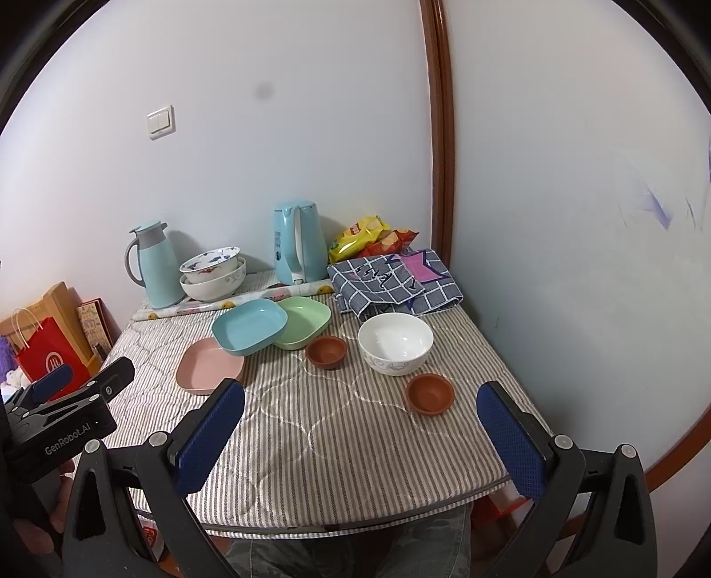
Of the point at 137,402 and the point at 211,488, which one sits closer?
the point at 211,488

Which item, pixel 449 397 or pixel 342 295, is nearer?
pixel 449 397

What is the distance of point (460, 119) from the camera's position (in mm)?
591

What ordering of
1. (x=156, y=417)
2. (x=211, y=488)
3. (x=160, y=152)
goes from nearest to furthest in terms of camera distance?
(x=211, y=488) → (x=156, y=417) → (x=160, y=152)

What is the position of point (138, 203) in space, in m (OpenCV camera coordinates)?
(-0.685, -0.307, 0.592)

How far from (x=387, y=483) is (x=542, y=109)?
648 millimetres

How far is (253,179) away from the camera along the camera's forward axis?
2.178ft

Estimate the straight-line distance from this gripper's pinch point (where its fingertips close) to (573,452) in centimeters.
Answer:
9.8

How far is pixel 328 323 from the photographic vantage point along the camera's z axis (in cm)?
53.4

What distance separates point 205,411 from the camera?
0.261ft

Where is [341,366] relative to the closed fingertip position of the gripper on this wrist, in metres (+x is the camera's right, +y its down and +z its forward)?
(-0.035, 0.074, 0.337)

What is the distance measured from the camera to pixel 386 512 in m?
0.258

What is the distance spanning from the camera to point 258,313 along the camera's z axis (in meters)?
0.538

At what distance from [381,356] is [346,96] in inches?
26.49

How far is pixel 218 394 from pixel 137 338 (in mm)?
701

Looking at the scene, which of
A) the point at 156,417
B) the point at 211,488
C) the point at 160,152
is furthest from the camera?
the point at 160,152

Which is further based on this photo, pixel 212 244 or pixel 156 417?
pixel 212 244

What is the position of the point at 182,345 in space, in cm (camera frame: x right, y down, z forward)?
(-40.5, 9.5, 52.0)

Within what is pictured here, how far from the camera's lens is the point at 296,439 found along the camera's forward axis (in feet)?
1.137

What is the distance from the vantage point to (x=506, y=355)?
2.015 feet

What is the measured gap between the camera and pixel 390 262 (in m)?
0.636

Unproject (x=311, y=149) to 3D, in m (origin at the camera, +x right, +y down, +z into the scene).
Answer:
(-0.135, -0.421, 0.656)

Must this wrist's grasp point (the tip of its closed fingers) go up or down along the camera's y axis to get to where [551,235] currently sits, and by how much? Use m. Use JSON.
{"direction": "up", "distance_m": 0.161}

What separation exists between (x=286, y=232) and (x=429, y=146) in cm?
50.5

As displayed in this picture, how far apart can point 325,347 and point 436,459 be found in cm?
27.2

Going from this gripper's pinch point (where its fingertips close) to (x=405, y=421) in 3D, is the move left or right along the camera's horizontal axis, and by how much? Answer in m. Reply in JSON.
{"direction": "right", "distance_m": 0.063}

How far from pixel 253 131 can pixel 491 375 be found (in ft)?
2.624
